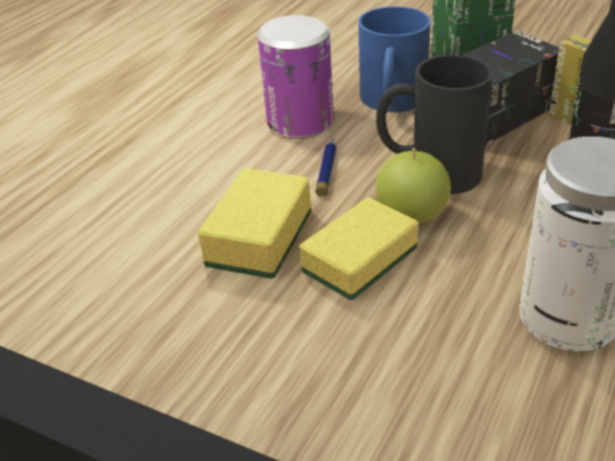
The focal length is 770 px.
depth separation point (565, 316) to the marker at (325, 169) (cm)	21.5
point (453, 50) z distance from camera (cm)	87.1
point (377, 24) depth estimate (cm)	86.9
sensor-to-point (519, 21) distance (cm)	103.5
